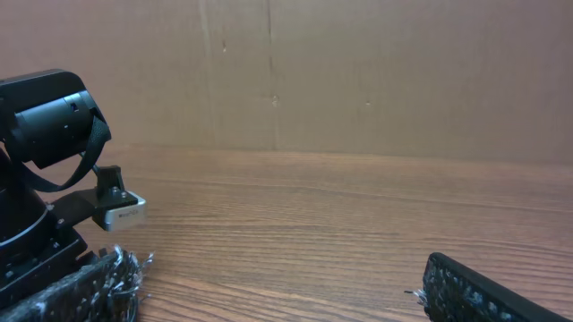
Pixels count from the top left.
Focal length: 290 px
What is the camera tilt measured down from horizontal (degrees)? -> 25
